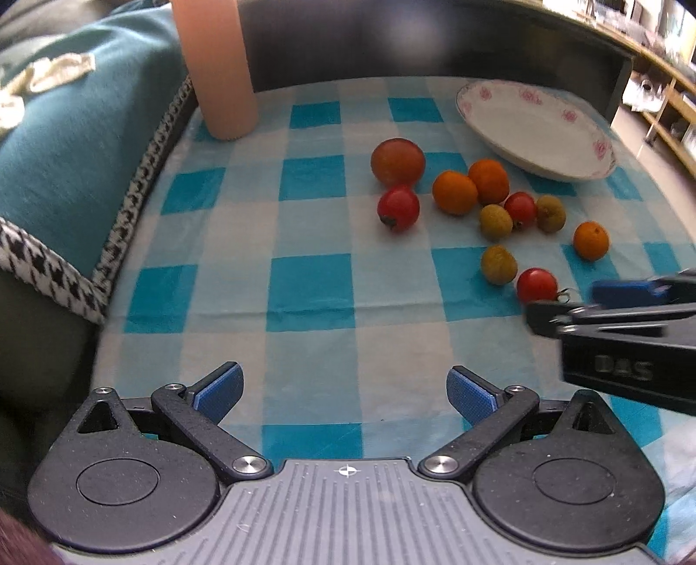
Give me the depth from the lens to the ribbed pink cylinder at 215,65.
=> 226 millimetres
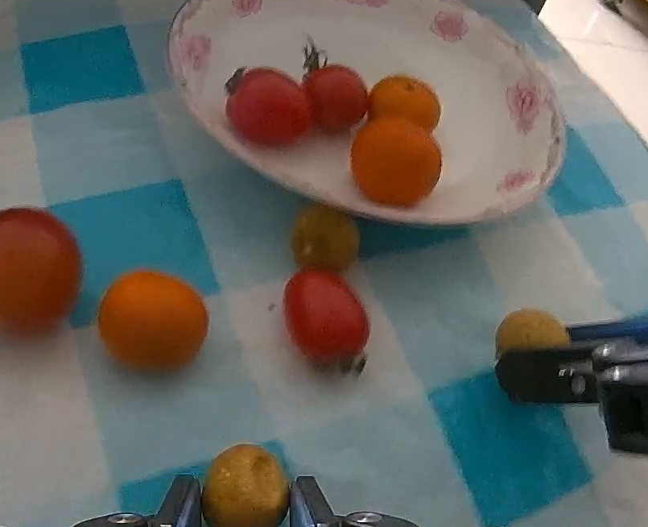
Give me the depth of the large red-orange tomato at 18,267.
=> 167 millimetres
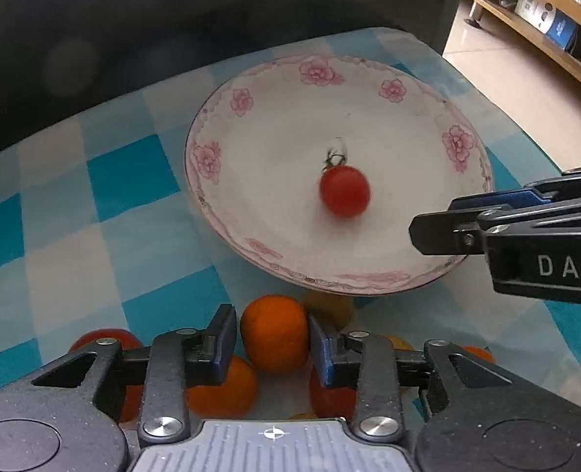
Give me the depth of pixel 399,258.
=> 193 millimetres
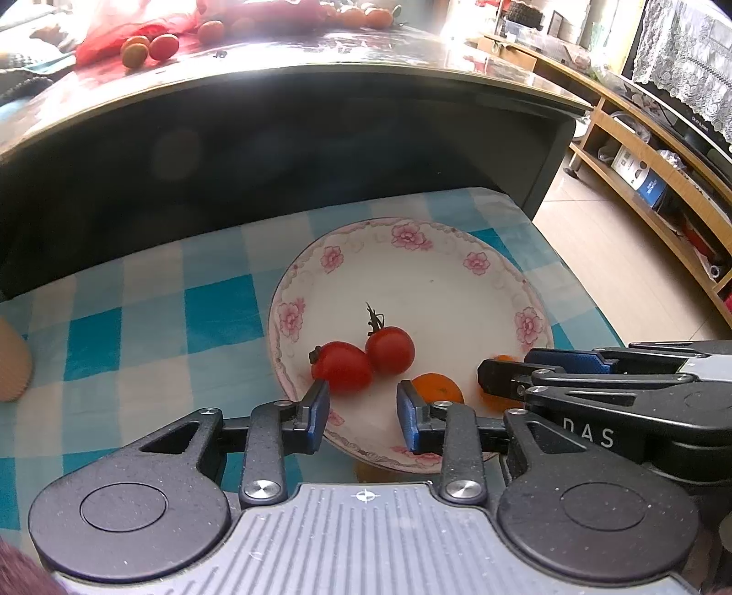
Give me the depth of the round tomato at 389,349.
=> 198 millimetres
